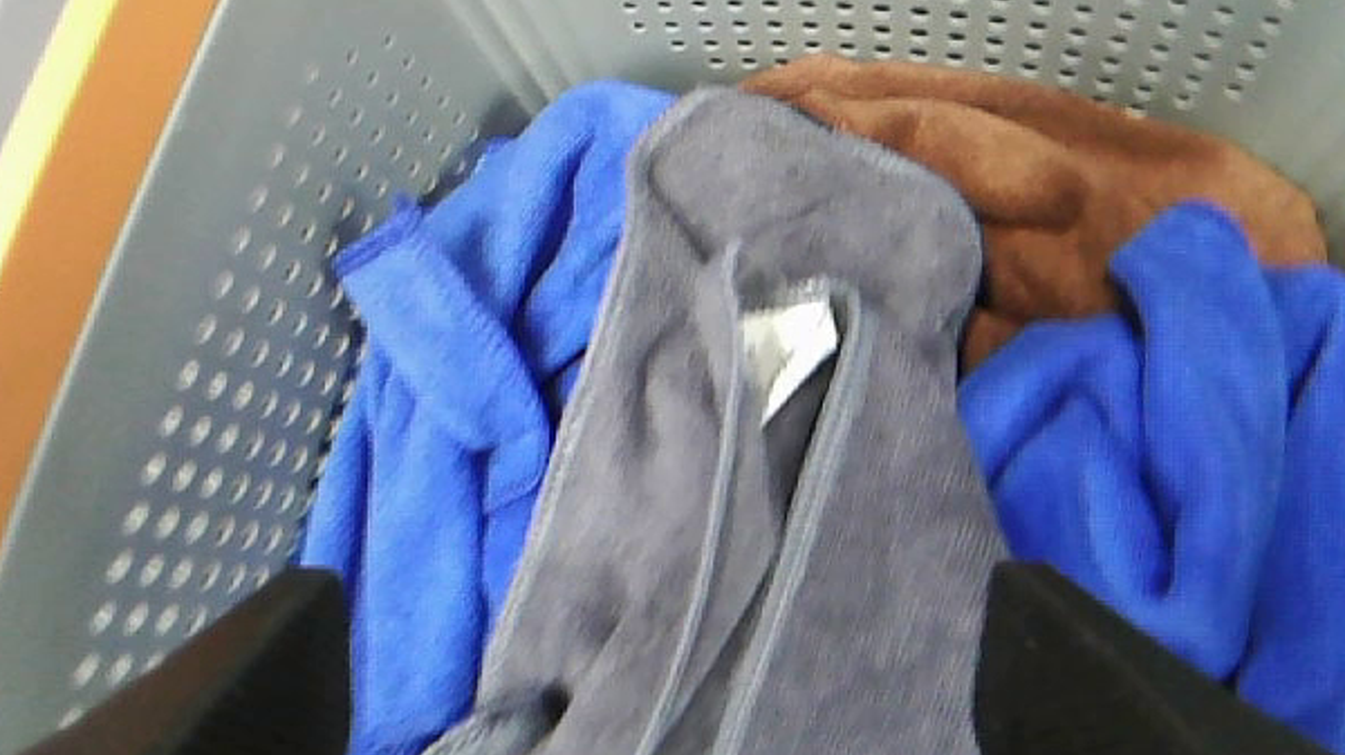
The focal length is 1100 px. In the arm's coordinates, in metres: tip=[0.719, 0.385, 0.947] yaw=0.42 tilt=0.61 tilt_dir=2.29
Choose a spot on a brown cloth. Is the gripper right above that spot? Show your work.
Brown cloth: pixel (1025, 180)
Spot straight below the gripper: (752, 624)
Error right in the picture ≈ 0.068 m
Error up in the picture ≈ 0.118 m
Picture right, in the arm's axes = (cos(yaw), sin(yaw)) = (cos(0.42), sin(0.42)) = (0.913, 0.408)
Picture up, in the arm's axes = (-sin(yaw), cos(yaw)) = (-0.408, 0.913)
Move = error right × picture right + error up × picture up = 0.068 × (0.913, 0.408) + 0.118 × (-0.408, 0.913) = (0.014, 0.135) m
Goal = tip + move = (0.719, 0.385) + (0.014, 0.135) = (0.733, 0.520) m
Length of the move = √(0.014² + 0.135²) = 0.136 m
Lined up (within 0.02 m)? 0.136 ≥ 0.02, so no
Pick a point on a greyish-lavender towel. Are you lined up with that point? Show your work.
Greyish-lavender towel: pixel (756, 606)
Spot straight below the gripper: (752, 624)
Error right in the picture ≈ 0.000 m
Error up in the picture ≈ 0.003 m
Picture right, in the arm's axes = (cos(yaw), sin(yaw)) = (cos(0.42), sin(0.42)) = (0.913, 0.408)
Picture up, in the arm's axes = (-sin(yaw), cos(yaw)) = (-0.408, 0.913)
Move = error right × picture right + error up × picture up = 0.000 × (0.913, 0.408) + 0.003 × (-0.408, 0.913) = (-0.001, 0.003) m
Goal = tip + move = (0.719, 0.385) + (-0.001, 0.003) = (0.718, 0.388) m
Length of the move = √((-0.001)² + 0.003²) = 0.003 m
Lined up (within 0.02 m)? 0.003 < 0.02, so yes
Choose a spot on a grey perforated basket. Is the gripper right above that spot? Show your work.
Grey perforated basket: pixel (285, 290)
Spot straight below the gripper: (752, 624)
Error right in the picture ≈ -0.109 m
Error up in the picture ≈ 0.074 m
Picture right, in the arm's axes = (cos(yaw), sin(yaw)) = (cos(0.42), sin(0.42)) = (0.913, 0.408)
Picture up, in the arm's axes = (-sin(yaw), cos(yaw)) = (-0.408, 0.913)
Move = error right × picture right + error up × picture up = -0.109 × (0.913, 0.408) + 0.074 × (-0.408, 0.913) = (-0.130, 0.023) m
Goal = tip + move = (0.719, 0.385) + (-0.130, 0.023) = (0.589, 0.408) m
Length of the move = √((-0.130)² + 0.023²) = 0.132 m
Lined up (within 0.02 m)? 0.132 ≥ 0.02, so no
